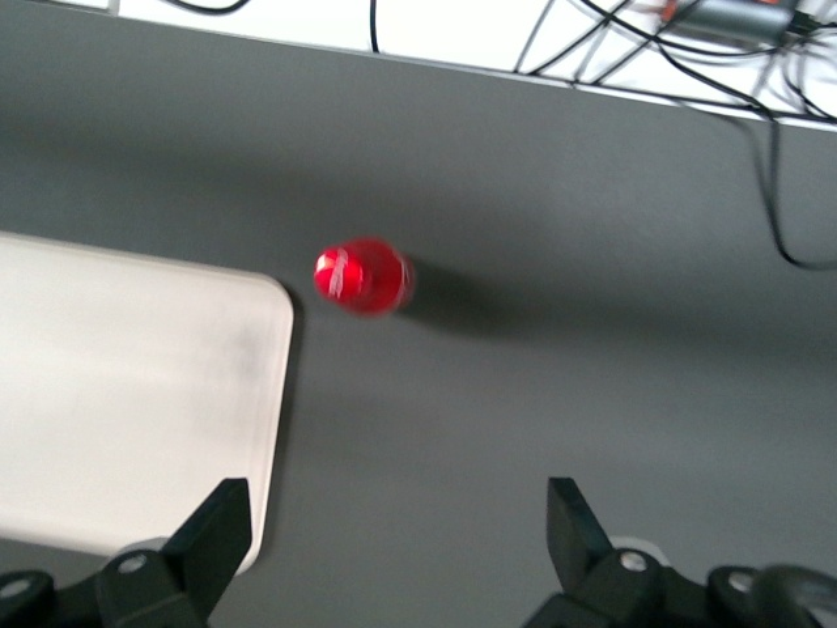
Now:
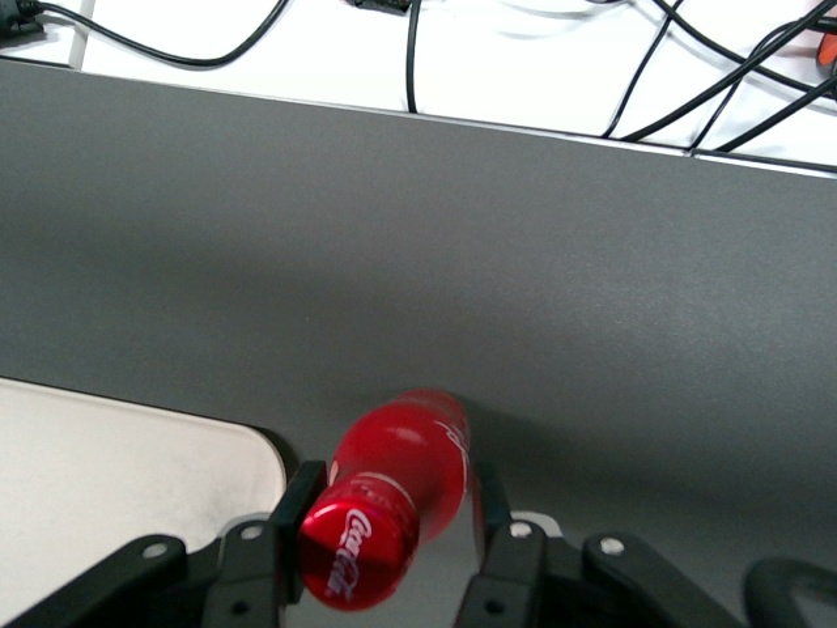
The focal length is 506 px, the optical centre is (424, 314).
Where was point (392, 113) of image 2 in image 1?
[360, 53]
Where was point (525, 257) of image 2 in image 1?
[455, 159]
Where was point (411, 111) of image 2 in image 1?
[374, 51]
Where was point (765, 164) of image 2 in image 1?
[624, 93]
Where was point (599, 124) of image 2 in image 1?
[510, 62]
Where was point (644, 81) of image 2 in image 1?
[542, 30]
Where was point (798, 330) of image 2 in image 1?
[637, 208]
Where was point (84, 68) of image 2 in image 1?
[121, 13]
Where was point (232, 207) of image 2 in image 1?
[245, 123]
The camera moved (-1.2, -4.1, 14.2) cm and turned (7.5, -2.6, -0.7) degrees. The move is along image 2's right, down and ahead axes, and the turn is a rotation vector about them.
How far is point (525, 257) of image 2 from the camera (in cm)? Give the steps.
Same point in image 1: (455, 159)
Lens distortion: small
With the camera's turn undone = (455, 159) rotated by (-7.5, 2.6, 0.7) degrees = (478, 229)
Shift in x = 478 - 525 = -47 px
Pixels from centre = 478 - 424 = 54 px
Depth = (focal length × move right - pixels from centre × move ahead) / shift = (506 × (-1.2) - 54 × 14.2) / (-47) = (-607.2 - 766.8) / (-47) = -1374 / (-47) = 29.2 cm
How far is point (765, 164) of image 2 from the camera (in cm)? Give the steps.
Same point in image 1: (624, 93)
Lens distortion: small
With the camera's turn undone = (624, 93) rotated by (-7.5, 2.6, 0.7) degrees = (643, 167)
Shift in x = 643 - 765 = -122 px
Pixels from centre = 643 - 424 = 219 px
Depth = (focal length × move right - pixels from centre × move ahead) / shift = (506 × (-1.2) - 219 × 14.2) / (-122) = (-607.2 - 3109.8) / (-122) = -3717 / (-122) = 30.5 cm
